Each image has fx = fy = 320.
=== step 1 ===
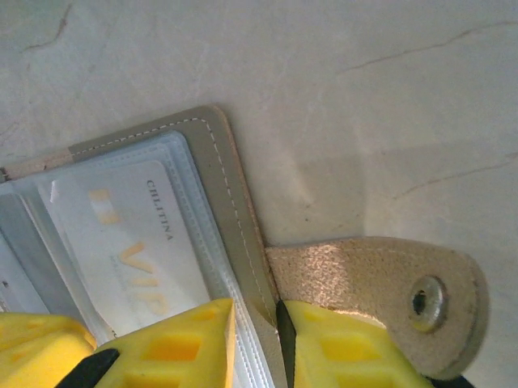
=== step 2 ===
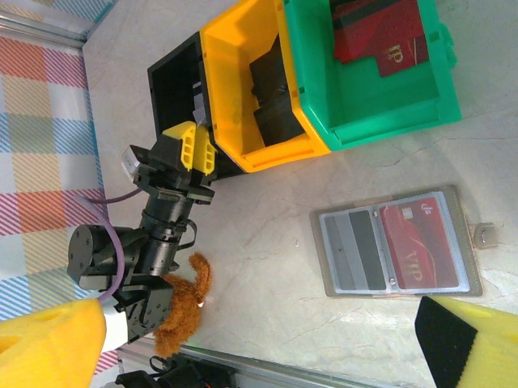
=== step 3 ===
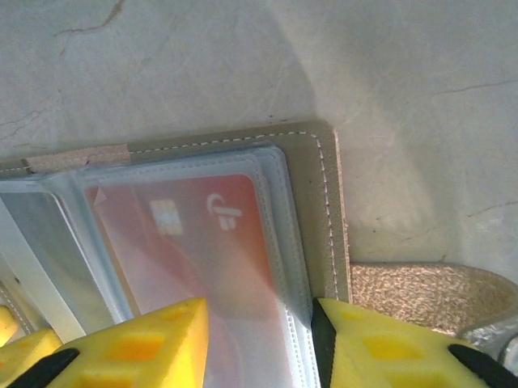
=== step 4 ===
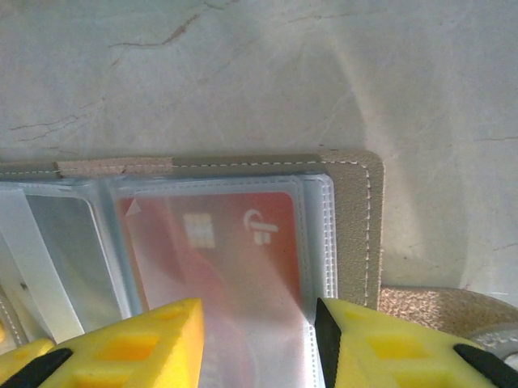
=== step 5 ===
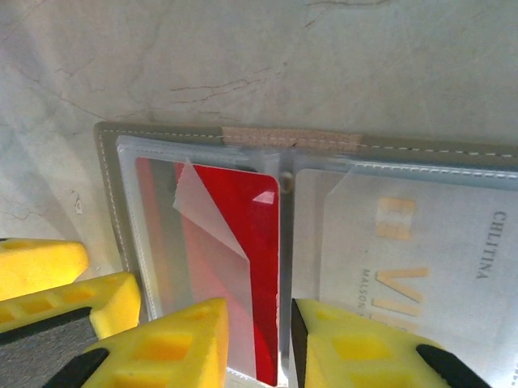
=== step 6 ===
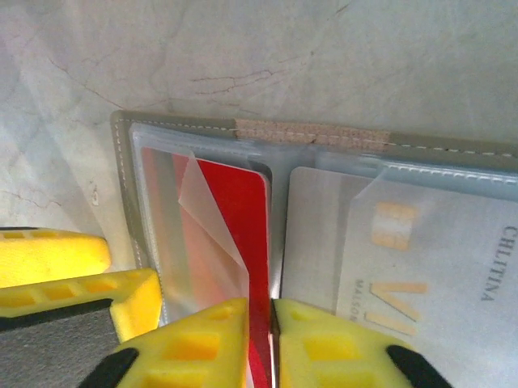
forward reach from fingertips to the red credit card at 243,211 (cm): 1.7
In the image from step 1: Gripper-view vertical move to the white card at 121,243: up
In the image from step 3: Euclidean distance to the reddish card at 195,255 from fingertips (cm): 2.6
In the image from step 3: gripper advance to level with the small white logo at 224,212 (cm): 0.6
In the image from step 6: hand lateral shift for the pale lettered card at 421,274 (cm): right by 4.2
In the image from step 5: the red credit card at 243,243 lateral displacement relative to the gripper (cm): left by 0.5
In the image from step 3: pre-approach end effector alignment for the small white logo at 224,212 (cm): left by 1.0 and up by 3.1
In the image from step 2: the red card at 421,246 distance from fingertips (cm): 26.8
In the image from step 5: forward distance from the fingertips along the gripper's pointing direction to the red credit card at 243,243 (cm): 2.1
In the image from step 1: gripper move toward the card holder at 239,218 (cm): left by 0.6, up by 3.0 and forward by 0.5
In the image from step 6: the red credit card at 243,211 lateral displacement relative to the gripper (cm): left by 0.5
